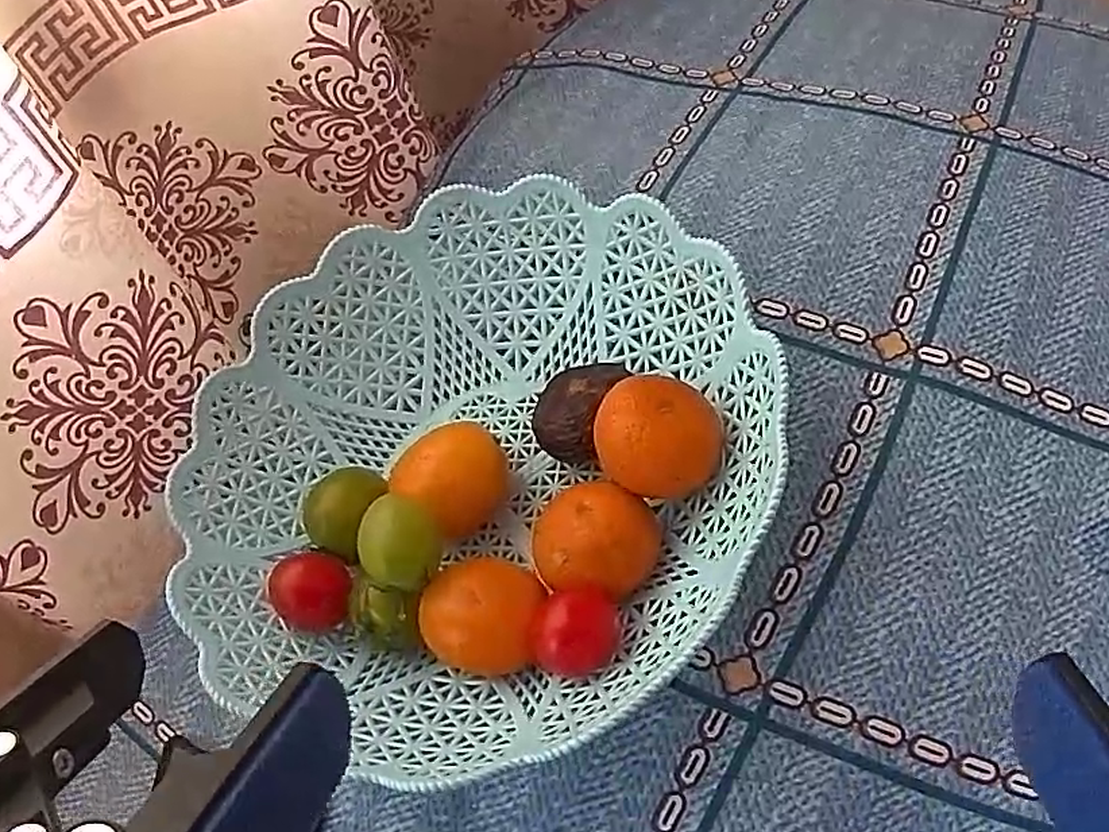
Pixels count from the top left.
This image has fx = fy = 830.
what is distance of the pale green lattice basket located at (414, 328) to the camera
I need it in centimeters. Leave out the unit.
32.0
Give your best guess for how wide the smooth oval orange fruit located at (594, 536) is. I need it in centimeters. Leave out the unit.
3.9
